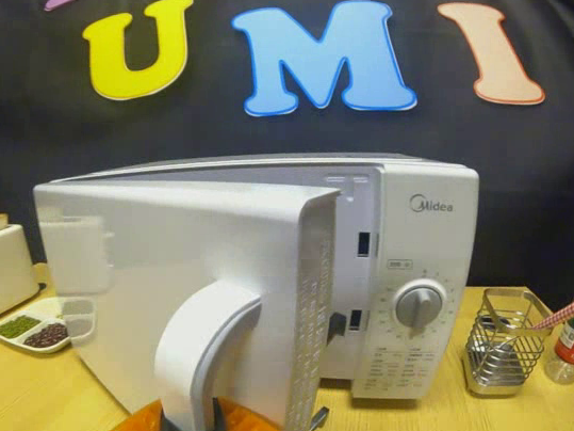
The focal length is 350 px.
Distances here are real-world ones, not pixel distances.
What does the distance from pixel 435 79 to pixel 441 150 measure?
6.59 inches

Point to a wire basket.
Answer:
(502, 341)

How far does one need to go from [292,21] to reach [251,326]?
0.751 meters

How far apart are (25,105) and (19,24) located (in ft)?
1.195

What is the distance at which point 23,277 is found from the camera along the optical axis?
48.2 cm

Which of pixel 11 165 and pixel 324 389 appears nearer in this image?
pixel 324 389

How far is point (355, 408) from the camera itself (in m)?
0.286

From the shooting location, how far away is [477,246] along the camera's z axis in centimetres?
60.7

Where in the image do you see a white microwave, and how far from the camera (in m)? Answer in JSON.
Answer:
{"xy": [406, 229], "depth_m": 0.233}

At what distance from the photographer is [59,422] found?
0.712ft

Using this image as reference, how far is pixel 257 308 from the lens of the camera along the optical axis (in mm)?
113

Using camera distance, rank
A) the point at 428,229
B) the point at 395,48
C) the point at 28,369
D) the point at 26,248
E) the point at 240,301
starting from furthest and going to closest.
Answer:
the point at 395,48 → the point at 26,248 → the point at 28,369 → the point at 428,229 → the point at 240,301

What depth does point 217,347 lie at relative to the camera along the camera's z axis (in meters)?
0.101

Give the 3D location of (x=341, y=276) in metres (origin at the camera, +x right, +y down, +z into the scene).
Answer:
(0.044, 0.053, 0.271)

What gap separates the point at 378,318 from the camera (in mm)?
255

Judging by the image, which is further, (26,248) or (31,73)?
(31,73)

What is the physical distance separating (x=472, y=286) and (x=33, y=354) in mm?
765

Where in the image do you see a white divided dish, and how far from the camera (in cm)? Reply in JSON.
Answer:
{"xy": [41, 318], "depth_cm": 40.7}

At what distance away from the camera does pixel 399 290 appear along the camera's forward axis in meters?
0.243

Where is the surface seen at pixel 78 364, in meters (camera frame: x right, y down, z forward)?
(-0.239, 0.199, 0.320)

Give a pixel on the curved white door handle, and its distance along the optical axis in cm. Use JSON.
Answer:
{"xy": [200, 347], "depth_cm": 10.0}
